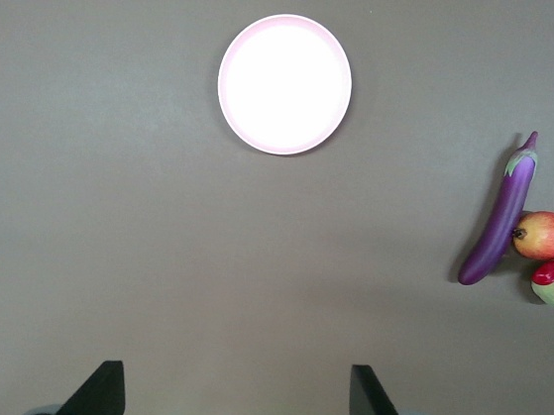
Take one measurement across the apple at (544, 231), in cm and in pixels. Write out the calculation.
Real size ≈ 7.3 cm
Edges: (544, 211), (544, 259)
Size in the image = 259 − 211 = 48 px
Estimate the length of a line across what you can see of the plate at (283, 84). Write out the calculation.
Real size ≈ 19.8 cm
Edges: (218, 84), (351, 84)
Size in the image = 351 − 218 = 133 px
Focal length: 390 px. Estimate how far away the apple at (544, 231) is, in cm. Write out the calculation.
Depth = focal length × real size ÷ size in the image = 390 × 7.3 ÷ 48 = 59.3 cm
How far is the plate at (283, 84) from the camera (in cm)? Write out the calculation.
Depth = focal length × real size ÷ size in the image = 390 × 19.8 ÷ 133 = 58.1 cm
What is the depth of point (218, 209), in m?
0.634
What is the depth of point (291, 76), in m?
0.579
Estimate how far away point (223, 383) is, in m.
0.699
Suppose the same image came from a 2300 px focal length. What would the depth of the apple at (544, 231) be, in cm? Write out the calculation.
Depth = focal length × real size ÷ size in the image = 2300 × 7.3 ÷ 48 = 349.8 cm
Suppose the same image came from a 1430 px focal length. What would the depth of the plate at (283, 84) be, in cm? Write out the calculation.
Depth = focal length × real size ÷ size in the image = 1430 × 19.8 ÷ 133 = 212.9 cm
